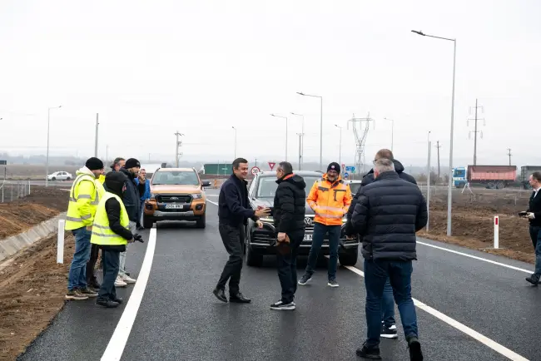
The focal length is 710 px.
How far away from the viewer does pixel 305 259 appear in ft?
46.2

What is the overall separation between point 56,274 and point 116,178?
344cm

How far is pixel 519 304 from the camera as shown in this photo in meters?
9.43

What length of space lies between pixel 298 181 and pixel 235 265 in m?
1.37

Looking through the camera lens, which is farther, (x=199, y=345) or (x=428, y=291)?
(x=428, y=291)

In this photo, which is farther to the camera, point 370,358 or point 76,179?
point 76,179

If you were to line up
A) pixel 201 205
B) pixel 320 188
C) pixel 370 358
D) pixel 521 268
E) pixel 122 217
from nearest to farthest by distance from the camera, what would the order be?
1. pixel 370 358
2. pixel 122 217
3. pixel 320 188
4. pixel 521 268
5. pixel 201 205

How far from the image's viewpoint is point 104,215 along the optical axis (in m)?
8.91

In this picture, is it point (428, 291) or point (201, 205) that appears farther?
point (201, 205)

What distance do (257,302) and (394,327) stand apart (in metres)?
2.39

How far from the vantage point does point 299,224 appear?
354 inches

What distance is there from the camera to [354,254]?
12883 millimetres

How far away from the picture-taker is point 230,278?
30.7ft

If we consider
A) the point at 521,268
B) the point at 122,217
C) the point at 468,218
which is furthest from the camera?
the point at 468,218

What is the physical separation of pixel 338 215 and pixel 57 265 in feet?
17.9

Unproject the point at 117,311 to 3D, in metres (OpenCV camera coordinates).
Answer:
(-1.85, 1.59, 8.58)

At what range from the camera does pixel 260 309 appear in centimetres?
888

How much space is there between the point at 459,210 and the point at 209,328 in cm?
3268

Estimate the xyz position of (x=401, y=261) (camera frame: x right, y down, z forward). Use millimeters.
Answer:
(1193, 739, 6445)

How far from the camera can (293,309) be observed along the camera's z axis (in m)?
8.79

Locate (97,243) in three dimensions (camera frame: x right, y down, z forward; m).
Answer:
(-2.16, 0.79, 8.86)

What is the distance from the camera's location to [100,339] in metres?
7.07

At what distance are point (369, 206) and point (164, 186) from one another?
16.3 metres
